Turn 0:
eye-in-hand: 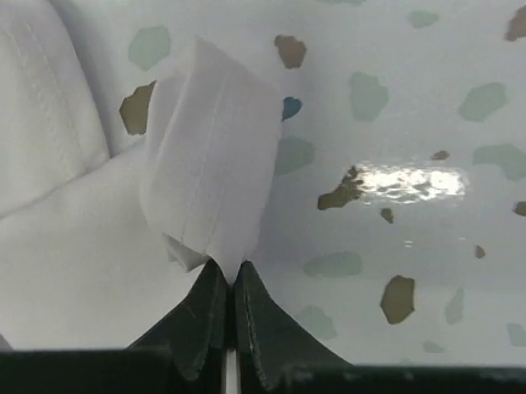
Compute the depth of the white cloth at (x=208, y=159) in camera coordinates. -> 5.7 inches
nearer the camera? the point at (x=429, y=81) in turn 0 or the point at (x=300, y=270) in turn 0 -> The point at (x=429, y=81) in turn 0
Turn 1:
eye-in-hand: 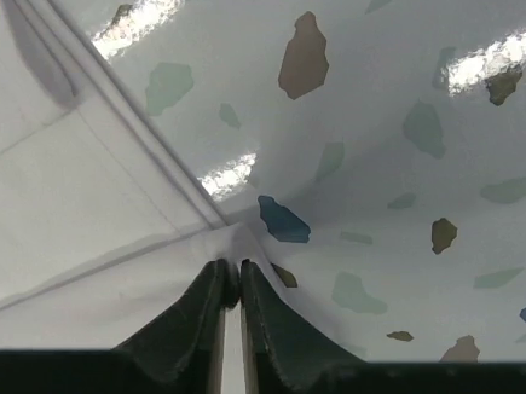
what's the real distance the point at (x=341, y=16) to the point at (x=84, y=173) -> 3.9 inches
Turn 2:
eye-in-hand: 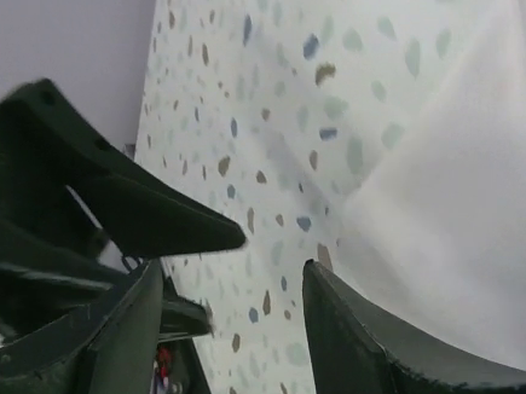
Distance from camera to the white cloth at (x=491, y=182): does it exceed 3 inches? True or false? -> True
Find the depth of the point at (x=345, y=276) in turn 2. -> 10.2 inches
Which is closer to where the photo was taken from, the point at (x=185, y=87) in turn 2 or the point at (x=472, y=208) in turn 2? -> The point at (x=472, y=208) in turn 2
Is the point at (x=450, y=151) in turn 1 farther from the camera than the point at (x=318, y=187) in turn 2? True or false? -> False
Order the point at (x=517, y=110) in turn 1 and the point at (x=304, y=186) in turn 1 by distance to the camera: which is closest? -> The point at (x=517, y=110) in turn 1
